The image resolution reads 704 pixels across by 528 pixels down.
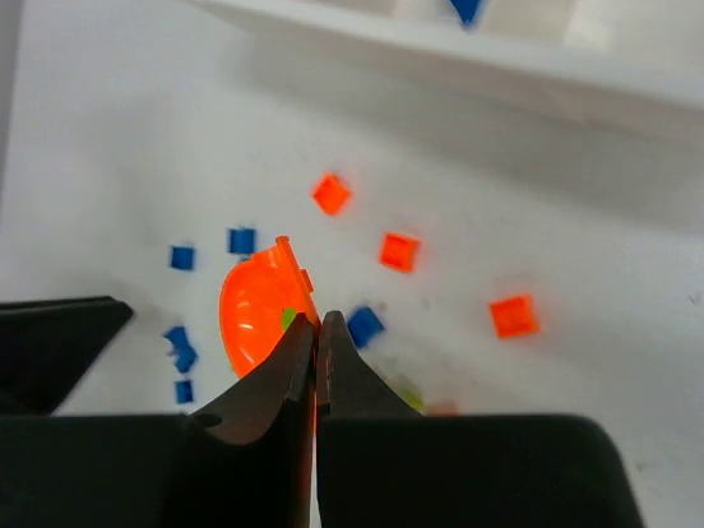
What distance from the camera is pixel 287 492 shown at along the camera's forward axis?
6.2 cm

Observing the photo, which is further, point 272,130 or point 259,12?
point 272,130

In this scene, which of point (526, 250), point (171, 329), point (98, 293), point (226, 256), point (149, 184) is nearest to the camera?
point (526, 250)

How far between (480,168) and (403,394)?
4.38 inches

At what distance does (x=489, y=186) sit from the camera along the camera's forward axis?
221mm

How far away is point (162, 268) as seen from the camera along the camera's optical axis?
1.201 ft

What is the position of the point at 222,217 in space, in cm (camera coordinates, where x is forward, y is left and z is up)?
(32.7, 8.4, 3.0)

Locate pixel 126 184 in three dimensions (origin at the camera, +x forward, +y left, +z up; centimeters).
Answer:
(39.9, 18.1, 6.4)

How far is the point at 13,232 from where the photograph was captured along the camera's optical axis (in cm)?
53.9

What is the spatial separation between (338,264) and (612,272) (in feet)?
0.430

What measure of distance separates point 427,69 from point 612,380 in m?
0.137

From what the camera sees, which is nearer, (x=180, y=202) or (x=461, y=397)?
(x=461, y=397)

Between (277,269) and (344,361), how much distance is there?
6.0 cm

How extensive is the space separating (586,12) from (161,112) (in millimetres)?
295

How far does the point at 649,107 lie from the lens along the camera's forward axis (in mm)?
119

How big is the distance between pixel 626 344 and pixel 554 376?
0.030 metres

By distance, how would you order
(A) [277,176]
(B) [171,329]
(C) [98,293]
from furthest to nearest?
(C) [98,293]
(B) [171,329]
(A) [277,176]

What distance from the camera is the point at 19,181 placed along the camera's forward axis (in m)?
0.531

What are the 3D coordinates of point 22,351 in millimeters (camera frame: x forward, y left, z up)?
(259, 173, -46)

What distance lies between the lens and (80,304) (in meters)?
0.286

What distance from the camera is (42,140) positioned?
1.637 ft

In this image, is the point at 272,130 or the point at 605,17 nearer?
the point at 605,17

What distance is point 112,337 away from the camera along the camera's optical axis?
0.295m
